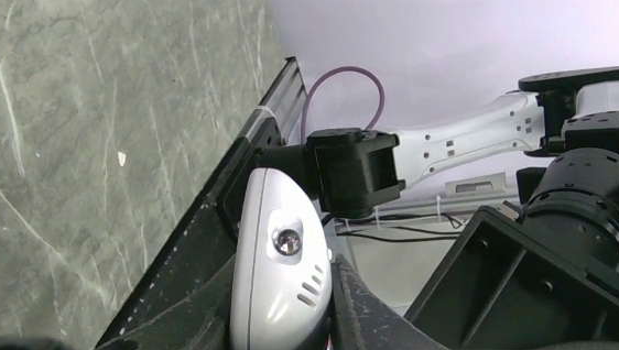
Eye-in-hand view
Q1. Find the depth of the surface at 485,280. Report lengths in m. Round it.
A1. 0.19 meters

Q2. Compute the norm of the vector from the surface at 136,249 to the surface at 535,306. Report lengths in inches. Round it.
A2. 10 inches

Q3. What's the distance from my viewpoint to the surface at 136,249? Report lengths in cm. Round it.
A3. 32 centimeters

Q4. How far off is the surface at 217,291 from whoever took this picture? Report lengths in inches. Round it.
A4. 4 inches

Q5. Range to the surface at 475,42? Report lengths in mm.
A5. 689 millimeters

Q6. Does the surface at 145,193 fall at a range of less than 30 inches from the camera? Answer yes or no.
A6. yes

